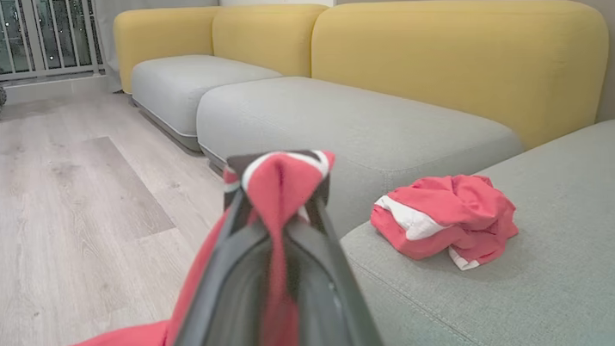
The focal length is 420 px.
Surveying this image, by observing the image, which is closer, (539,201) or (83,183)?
(539,201)

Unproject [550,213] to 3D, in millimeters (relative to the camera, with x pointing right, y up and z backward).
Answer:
(376, -62, -677)

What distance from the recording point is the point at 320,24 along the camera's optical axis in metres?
1.963

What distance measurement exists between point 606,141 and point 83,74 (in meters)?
3.628

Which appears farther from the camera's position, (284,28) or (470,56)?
(284,28)

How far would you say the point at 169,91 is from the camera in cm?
202.0

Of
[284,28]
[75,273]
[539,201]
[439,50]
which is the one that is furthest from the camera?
[284,28]

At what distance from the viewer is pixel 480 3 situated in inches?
51.18

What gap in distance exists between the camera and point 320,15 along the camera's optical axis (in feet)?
6.561

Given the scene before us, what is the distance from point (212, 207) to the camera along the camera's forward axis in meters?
1.514

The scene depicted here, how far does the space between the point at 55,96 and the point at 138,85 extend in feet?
3.790

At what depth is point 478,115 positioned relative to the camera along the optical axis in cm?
132.3

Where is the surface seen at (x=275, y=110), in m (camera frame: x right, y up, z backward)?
(-0.106, 0.204, -1.348)

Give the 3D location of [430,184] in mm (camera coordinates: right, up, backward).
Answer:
(176, -15, -620)

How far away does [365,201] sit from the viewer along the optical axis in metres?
0.959

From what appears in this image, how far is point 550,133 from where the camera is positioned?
1.179 m

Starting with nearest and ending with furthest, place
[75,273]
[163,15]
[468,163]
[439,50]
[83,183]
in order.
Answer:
[468,163] < [75,273] < [439,50] < [83,183] < [163,15]

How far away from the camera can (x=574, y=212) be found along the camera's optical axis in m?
0.679

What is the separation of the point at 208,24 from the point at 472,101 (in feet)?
6.979

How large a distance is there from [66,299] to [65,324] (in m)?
0.100

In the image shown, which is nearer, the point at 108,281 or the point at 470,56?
the point at 108,281

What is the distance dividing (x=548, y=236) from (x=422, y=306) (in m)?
0.229

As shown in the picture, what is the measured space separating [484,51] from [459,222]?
90.9cm
